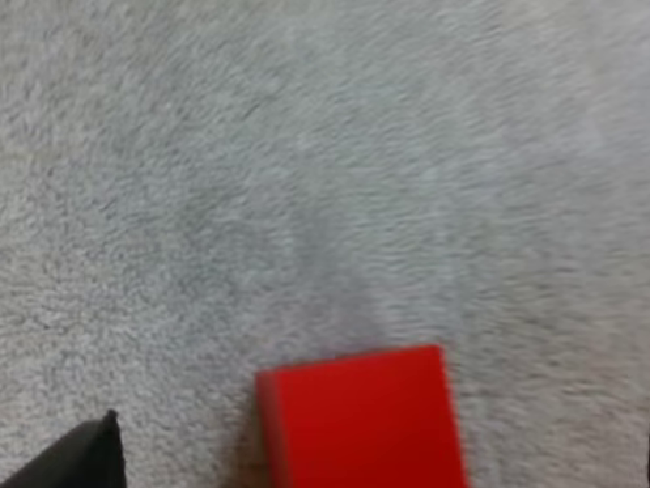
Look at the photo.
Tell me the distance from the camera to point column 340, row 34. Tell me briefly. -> Close to 223 millimetres.
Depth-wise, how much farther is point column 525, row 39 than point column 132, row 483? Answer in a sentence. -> The gap is 39 millimetres.
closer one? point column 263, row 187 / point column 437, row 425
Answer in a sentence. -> Point column 437, row 425 is nearer.
